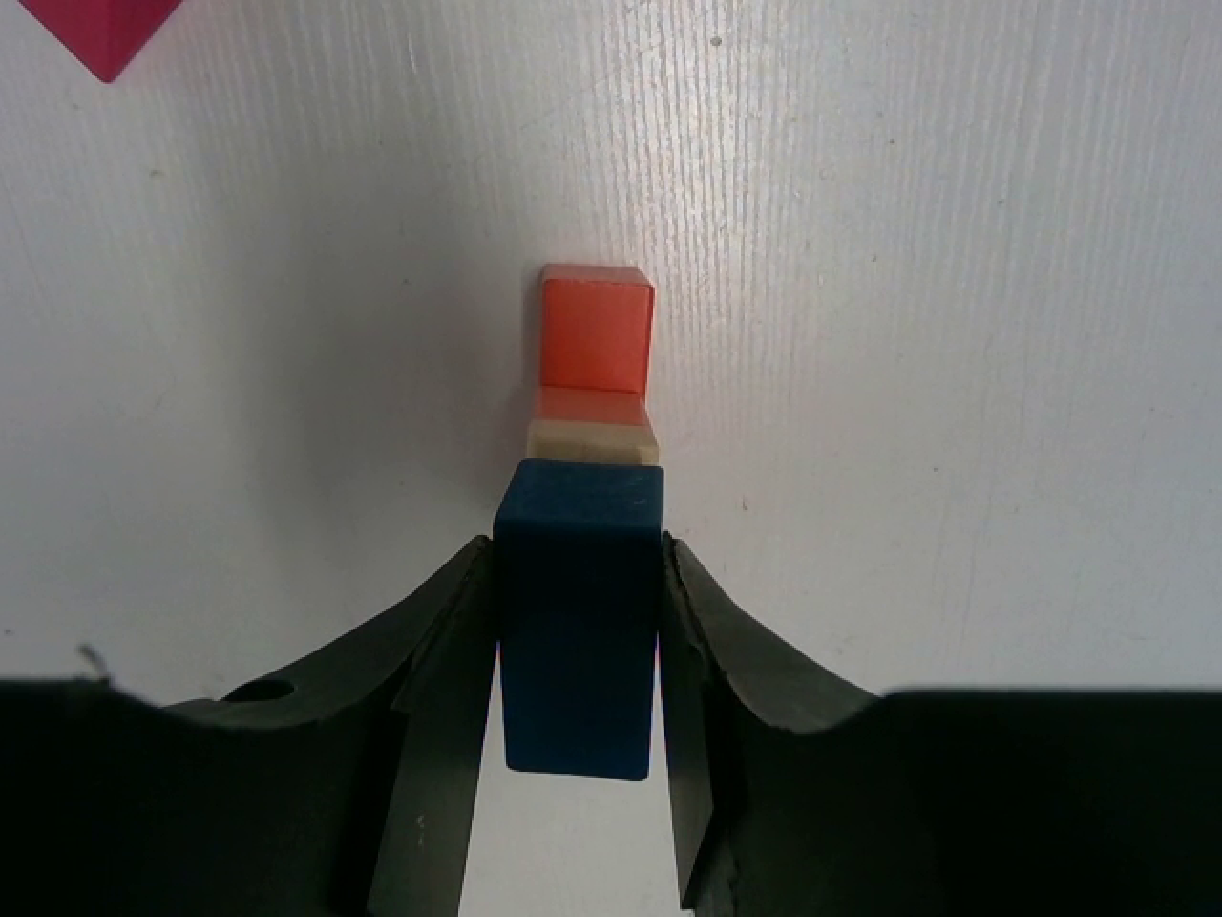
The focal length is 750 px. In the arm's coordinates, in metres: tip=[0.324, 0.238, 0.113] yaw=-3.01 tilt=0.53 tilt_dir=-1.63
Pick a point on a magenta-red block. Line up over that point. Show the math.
Magenta-red block: at (104, 33)
Spot straight below the gripper: (579, 553)
Gap right in the picture ≈ -0.114 m
Gap up in the picture ≈ 0.104 m
Picture right, in the arm's axes = (cos(yaw), sin(yaw)) = (cos(-3.01), sin(-3.01)) = (-0.991, -0.131)
Picture up, in the arm's axes = (-sin(yaw), cos(yaw)) = (0.131, -0.991)
Move = gap right × picture right + gap up × picture up = -0.114 × (-0.991, -0.131) + 0.104 × (0.131, -0.991) = (0.127, -0.088) m
Target = tip + move = (0.324, 0.238) + (0.127, -0.088) = (0.451, 0.150) m
Length of the move = √(0.127² + (-0.088)²) = 0.155 m
Lined up before moving (within 0.02 m)? 0.155 ≥ 0.02, so no
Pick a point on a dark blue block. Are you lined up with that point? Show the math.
Dark blue block: at (579, 526)
Spot straight below the gripper: (579, 553)
Gap right in the picture ≈ -0.002 m
Gap up in the picture ≈ 0.011 m
Picture right, in the arm's axes = (cos(yaw), sin(yaw)) = (cos(-3.01), sin(-3.01)) = (-0.991, -0.131)
Picture up, in the arm's axes = (-sin(yaw), cos(yaw)) = (0.131, -0.991)
Move = gap right × picture right + gap up × picture up = -0.002 × (-0.991, -0.131) + 0.011 × (0.131, -0.991) = (0.003, -0.011) m
Target = tip + move = (0.324, 0.238) + (0.003, -0.011) = (0.327, 0.227) m
Length of the move = √(0.003² + (-0.011)²) = 0.011 m
Lined up (within 0.02 m)? 0.011 < 0.02, so yes
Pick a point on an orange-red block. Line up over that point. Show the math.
Orange-red block: at (596, 306)
Spot straight below the gripper: (579, 553)
Gap right in the picture ≈ 0.009 m
Gap up in the picture ≈ 0.038 m
Picture right, in the arm's axes = (cos(yaw), sin(yaw)) = (cos(-3.01), sin(-3.01)) = (-0.991, -0.131)
Picture up, in the arm's axes = (-sin(yaw), cos(yaw)) = (0.131, -0.991)
Move = gap right × picture right + gap up × picture up = 0.009 × (-0.991, -0.131) + 0.038 × (0.131, -0.991) = (-0.004, -0.039) m
Target = tip + move = (0.324, 0.238) + (-0.004, -0.039) = (0.320, 0.199) m
Length of the move = √((-0.004)² + (-0.039)²) = 0.039 m
Lined up before moving (within 0.02 m)? 0.039 ≥ 0.02, so no
